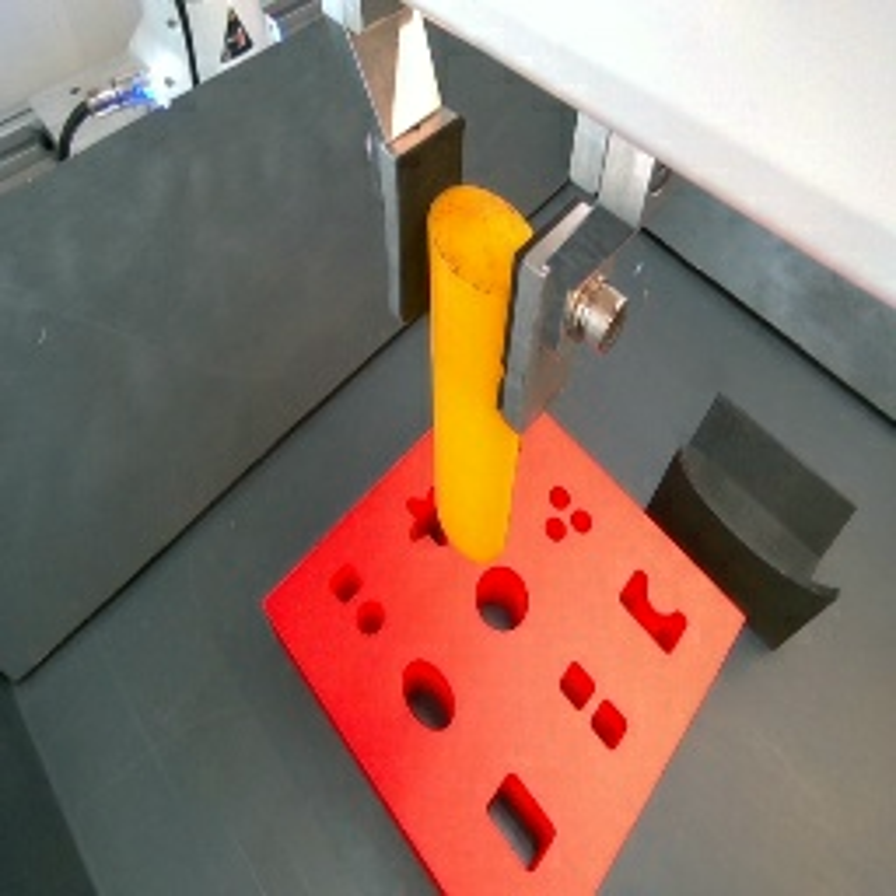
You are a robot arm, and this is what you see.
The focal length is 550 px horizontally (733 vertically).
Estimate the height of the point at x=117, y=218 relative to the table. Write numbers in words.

thirteen centimetres

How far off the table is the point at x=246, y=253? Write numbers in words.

nine centimetres

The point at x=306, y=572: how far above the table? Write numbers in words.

five centimetres

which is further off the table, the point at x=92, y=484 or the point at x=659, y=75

the point at x=659, y=75

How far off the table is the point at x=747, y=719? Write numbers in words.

zero centimetres

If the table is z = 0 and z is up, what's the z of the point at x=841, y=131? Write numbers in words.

thirty-six centimetres

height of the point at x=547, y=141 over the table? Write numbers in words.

two centimetres

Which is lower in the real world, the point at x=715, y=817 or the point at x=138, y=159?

the point at x=715, y=817

